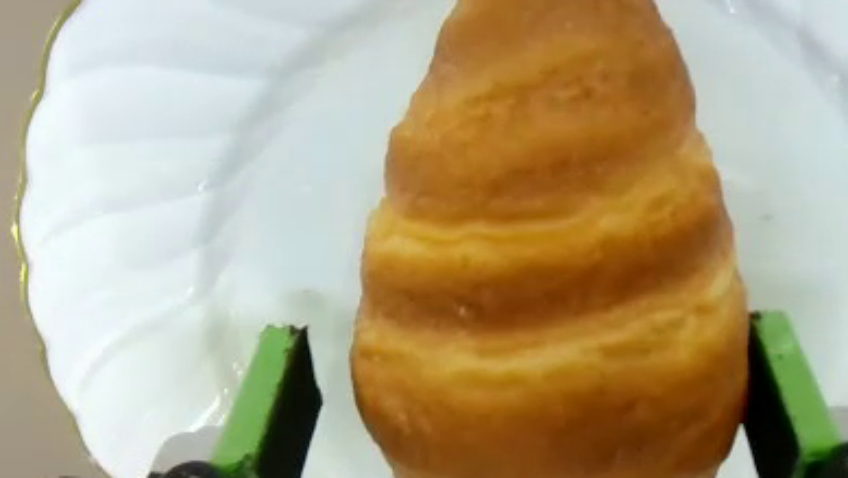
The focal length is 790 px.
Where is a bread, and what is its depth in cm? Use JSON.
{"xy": [552, 348], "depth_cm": 11.1}
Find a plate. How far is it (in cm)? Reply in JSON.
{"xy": [240, 49], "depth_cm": 13.3}
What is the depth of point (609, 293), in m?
0.111
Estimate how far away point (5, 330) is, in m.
0.166
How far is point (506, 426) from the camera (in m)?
0.110
